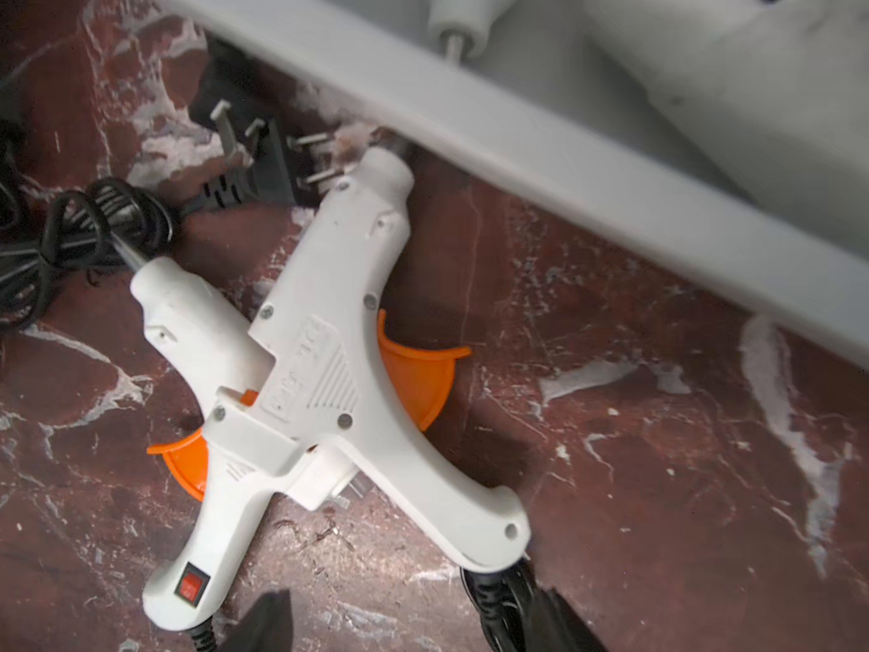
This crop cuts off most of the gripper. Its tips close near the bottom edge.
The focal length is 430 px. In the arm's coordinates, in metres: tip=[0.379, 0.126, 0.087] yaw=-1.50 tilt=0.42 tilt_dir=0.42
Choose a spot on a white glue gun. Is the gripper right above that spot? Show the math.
White glue gun: at (309, 420)
Going straight down, the gripper lands at: (430, 526)
Gap right in the picture ≈ -0.037 m
Gap up in the picture ≈ 0.032 m
Picture right, in the arm's axes = (cos(yaw), sin(yaw)) = (cos(-1.50), sin(-1.50)) = (0.071, -0.997)
Picture up, in the arm's axes = (-sin(yaw), cos(yaw)) = (0.997, 0.071)
Move = gap right * picture right + gap up * picture up = -0.037 * (0.071, -0.997) + 0.032 * (0.997, 0.071) = (0.029, 0.039) m
Goal = tip + move = (0.379, 0.126) + (0.029, 0.039) = (0.408, 0.165) m
Length of the move = sqrt(0.029^2 + 0.039^2) = 0.049 m
Lined up (within 0.02 m)? 0.049 >= 0.02, so no
